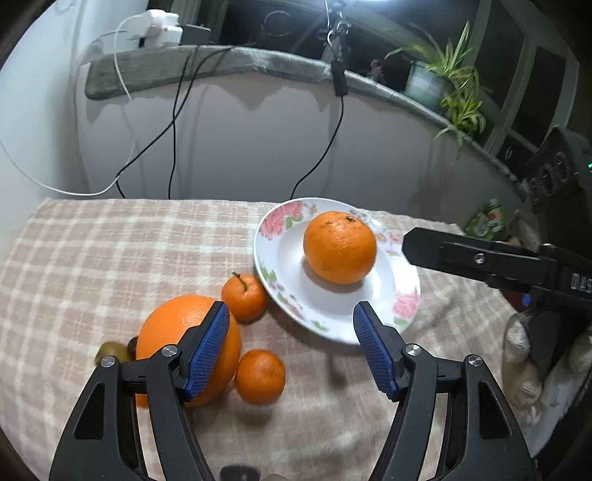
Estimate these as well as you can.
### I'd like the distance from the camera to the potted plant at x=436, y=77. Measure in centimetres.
Its depth is about 33.8 cm.

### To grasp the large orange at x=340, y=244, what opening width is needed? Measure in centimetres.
6.7 cm or so.

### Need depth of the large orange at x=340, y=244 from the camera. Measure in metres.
0.188 m or so.

